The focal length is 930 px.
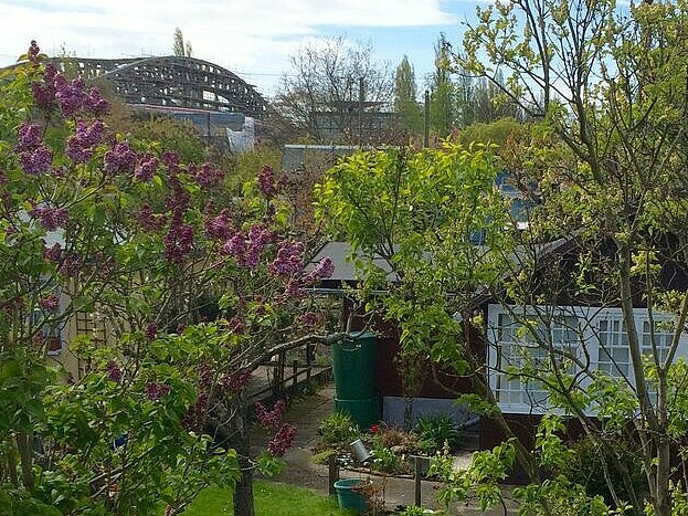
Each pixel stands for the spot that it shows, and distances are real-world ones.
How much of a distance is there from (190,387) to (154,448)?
295 mm

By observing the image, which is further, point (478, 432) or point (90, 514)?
point (478, 432)

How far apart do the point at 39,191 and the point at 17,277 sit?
51 cm

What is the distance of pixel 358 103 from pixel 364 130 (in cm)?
508

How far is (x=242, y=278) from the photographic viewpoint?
5368 millimetres

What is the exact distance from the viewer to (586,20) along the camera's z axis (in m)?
4.33

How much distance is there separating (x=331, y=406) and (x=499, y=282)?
9.91 metres

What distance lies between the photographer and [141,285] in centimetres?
404

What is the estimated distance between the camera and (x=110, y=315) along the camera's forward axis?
15.8 ft

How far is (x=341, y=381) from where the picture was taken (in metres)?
12.9

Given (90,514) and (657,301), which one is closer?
(90,514)

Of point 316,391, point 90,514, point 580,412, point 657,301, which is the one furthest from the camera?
point 316,391

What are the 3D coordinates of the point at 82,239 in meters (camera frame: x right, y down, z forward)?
(-1.05, -0.08, 3.76)

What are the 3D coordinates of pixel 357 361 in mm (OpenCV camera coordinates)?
(184, 1435, 12813)

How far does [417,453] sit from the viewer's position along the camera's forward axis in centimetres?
1147

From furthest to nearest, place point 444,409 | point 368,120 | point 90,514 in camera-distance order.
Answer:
point 368,120, point 444,409, point 90,514

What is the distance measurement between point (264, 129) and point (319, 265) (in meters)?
42.6

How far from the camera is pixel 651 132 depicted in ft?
15.5

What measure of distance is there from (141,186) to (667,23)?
101 inches

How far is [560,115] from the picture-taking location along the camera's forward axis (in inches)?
180

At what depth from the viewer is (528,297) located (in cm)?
513

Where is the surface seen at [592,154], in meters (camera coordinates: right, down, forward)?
(1.23, -0.52, 4.57)
